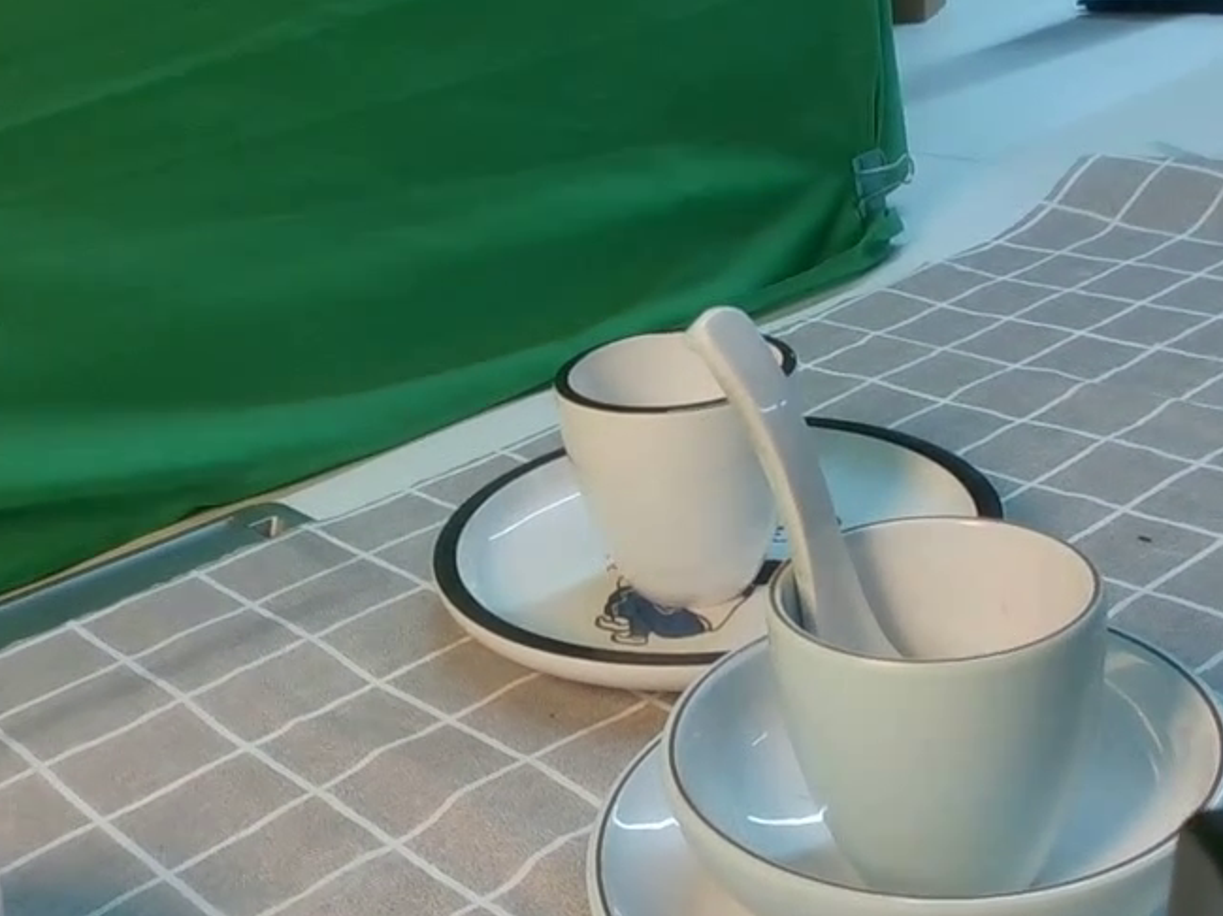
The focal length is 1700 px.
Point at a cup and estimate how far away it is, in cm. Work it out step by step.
Location: (943, 734)
Endpoints: (781, 707), (1101, 707)
Apparent size = 1101 - 781 = 320 px
True size ≈ 6.8 cm
Depth = focal length * true size / apparent size = 1700 * 6.8 / 320 = 36.1 cm
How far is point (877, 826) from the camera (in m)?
0.369
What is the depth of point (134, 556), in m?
0.638
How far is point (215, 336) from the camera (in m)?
0.660
